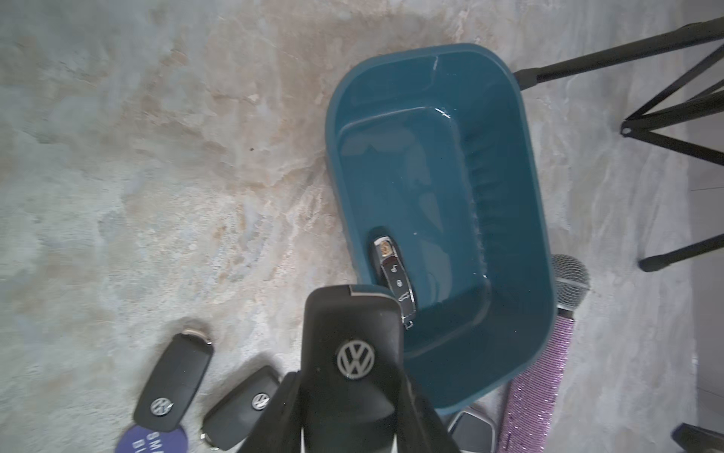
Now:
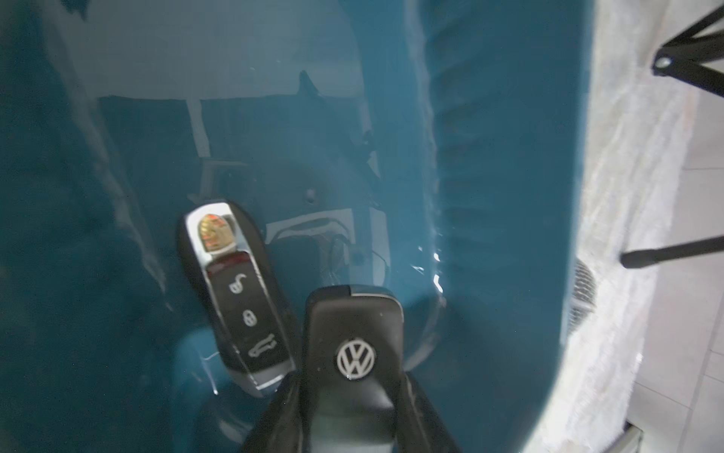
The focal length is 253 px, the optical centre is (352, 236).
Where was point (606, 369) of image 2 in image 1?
[652, 363]
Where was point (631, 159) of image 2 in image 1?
[626, 190]
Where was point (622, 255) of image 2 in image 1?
[639, 261]
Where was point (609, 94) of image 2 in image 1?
[592, 153]
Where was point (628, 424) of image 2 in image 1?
out of view
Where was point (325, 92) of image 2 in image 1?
[424, 184]
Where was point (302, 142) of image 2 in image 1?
[415, 206]
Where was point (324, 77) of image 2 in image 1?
[423, 178]
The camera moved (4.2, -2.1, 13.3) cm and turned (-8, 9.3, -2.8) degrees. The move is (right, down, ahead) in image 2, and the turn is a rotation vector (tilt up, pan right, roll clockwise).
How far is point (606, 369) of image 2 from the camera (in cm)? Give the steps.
Match in image 1: (652, 363)
Lens distortion: small, but non-square pixels can throw off triangulation
Estimated depth: about 31.4 cm
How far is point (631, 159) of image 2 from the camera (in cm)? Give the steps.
Match in image 1: (626, 190)
Lens distortion: small
Without the rotation = (626, 190) rotated by (8, -9.3, 2.8) degrees = (558, 173)
Parallax in x = 558 - 631 = -73 px
Pixels from centre = 558 - 352 = 206 px
Depth = (focal length * move right - pixels from centre * move ahead) / parallax = (253 * 4.2 - 206 * 13.3) / (-73) = (1062.6 - 2739.8) / (-73) = -1677.2 / (-73) = 23.0 cm
